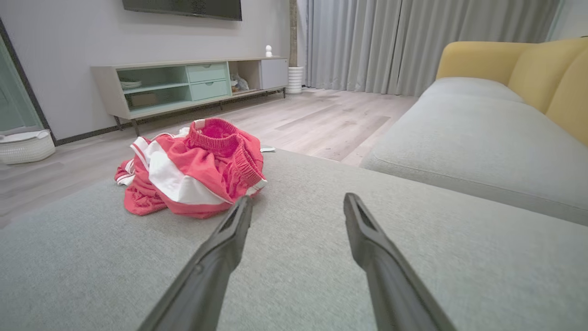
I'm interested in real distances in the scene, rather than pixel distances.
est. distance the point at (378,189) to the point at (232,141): 22.4 centimetres
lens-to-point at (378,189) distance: 34.1 centimetres
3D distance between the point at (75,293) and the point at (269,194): 22.9 centimetres
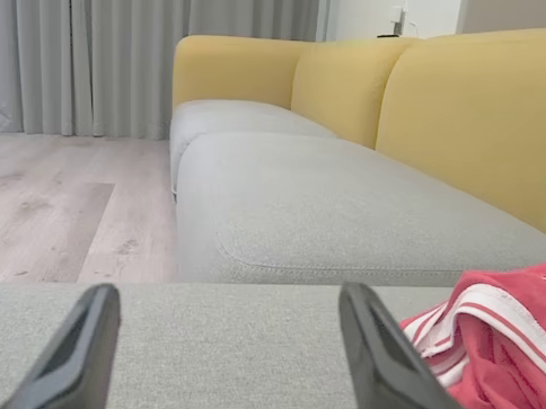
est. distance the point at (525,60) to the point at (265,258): 73.2 centimetres
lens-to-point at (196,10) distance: 367.8 centimetres
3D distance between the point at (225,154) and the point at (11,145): 232.8 centimetres
